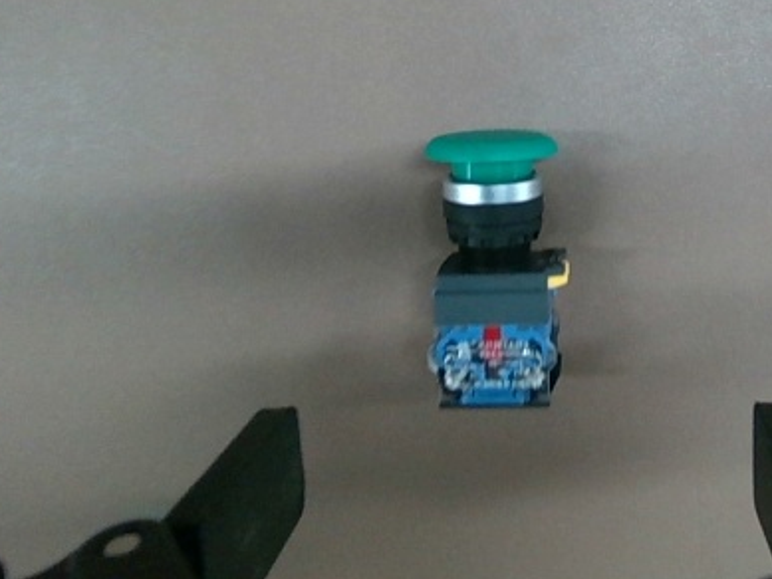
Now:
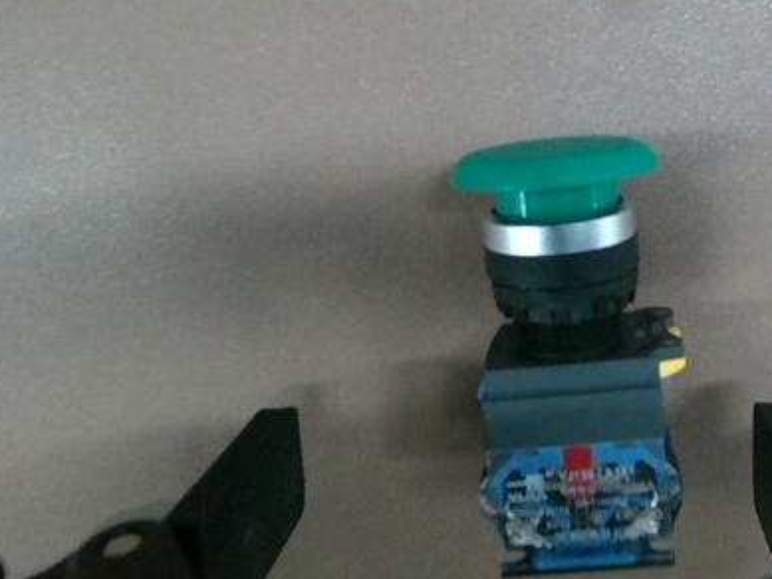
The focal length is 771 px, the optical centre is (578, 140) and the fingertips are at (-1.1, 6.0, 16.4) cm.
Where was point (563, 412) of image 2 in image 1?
[486, 304]
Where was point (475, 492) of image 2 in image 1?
[425, 354]
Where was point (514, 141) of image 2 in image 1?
[469, 130]
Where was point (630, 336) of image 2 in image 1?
[534, 261]
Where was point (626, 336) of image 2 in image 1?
[531, 261]
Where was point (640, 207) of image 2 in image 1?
[548, 178]
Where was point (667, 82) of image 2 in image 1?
[576, 97]
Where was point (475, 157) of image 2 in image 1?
[442, 138]
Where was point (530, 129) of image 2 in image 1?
[480, 123]
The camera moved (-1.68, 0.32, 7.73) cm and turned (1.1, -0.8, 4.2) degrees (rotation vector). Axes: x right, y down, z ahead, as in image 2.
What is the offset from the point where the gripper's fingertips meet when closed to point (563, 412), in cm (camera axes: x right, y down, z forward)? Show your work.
Match in image 1: (486, 304)
Lens distortion: small
With the camera's turn undone = (486, 304) rotated by (-1.1, 0.8, -4.2) degrees = (509, 325)
Shift in y = 325 - 412 = -87 px
Pixels from centre = 325 - 140 = 185 px
Depth = (focal length * move down - pixels from centre * move ahead) / shift = (771 * 0.32 - 185 * 7.73) / (-87) = (246.72 - 1430.05) / (-87) = -1183.33 / (-87) = 13.6 cm
Right of the camera = (x - centre x) * depth / focal length = (563 - 578) * 13.6 / 771 = -0.3 cm
Down from the camera = (y - centre y) * depth / focal length = (412 - 140) * 13.6 / 771 = 4.8 cm
Offset = (right, down, depth) - fingertips = (-0.3, 4.8, 13.6) - (-1.1, 6.0, 16.4) = (0.8, -1.2, -2.8) cm
Would closing now pinch that exact spot? maybe
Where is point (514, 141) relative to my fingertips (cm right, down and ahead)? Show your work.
Match in image 1: (469, 130)
Lens distortion: small
With the camera's turn undone = (469, 130) rotated by (-1.1, 0.8, -4.2) degrees = (480, 152)
Shift in x = 480 - 514 = -34 px
Pixels from centre = 480 - 578 = -98 px
Depth = (focal length * move right - pixels from centre * move ahead) / shift = (771 * (-1.68) - (-98) * 7.73) / (-34) = (-1295.28 - (-757.54)) / (-34) = -537.74 / (-34) = 15.8 cm
Right of the camera = (x - centre x) * depth / focal length = (514 - 578) * 15.8 / 771 = -1.3 cm
Down from the camera = (y - centre y) * depth / focal length = (141 - 140) * 15.8 / 771 = 0.0 cm
Offset = (right, down, depth) - fingertips = (-1.3, 0.0, 15.8) - (-1.1, 6.0, 16.4) = (-0.2, -6.0, -0.6) cm
Would closing now pinch that exact spot? no
